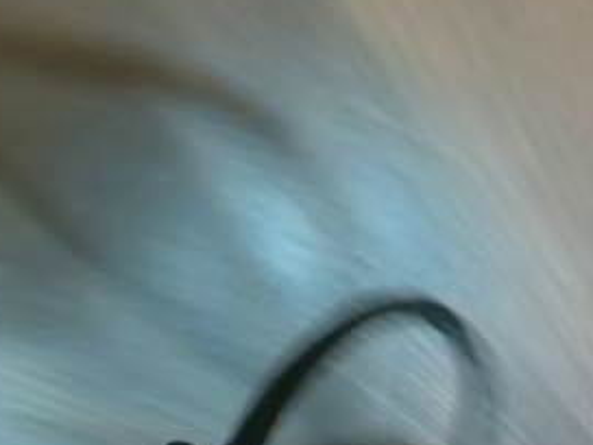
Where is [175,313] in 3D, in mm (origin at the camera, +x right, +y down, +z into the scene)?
(-18, 14, 105)

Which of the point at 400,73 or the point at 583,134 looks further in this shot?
the point at 583,134

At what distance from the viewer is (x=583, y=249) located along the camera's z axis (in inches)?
5.94

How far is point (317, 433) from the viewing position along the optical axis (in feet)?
0.459

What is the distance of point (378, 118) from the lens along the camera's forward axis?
104mm

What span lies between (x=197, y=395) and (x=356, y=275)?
0.109 feet

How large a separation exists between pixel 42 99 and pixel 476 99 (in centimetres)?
6.6

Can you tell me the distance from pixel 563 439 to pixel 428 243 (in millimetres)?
104

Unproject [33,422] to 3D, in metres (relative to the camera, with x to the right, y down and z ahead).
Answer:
(-0.040, 0.030, 0.103)

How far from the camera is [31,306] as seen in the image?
9.1cm

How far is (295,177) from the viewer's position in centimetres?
10.2

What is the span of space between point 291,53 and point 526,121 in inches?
1.91

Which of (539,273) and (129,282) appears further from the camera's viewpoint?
(539,273)

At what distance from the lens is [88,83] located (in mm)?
79

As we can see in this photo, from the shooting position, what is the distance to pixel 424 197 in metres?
0.118

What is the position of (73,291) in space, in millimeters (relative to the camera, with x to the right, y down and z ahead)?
(-31, 9, 93)

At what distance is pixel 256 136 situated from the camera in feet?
0.311

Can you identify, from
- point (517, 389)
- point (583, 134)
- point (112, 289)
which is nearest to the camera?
point (112, 289)

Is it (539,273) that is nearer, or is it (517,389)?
(539,273)

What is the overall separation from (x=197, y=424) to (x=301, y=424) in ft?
0.077

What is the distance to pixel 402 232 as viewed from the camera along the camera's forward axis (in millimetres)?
120

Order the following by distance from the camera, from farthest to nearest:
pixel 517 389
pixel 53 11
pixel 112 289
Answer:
pixel 517 389 → pixel 112 289 → pixel 53 11
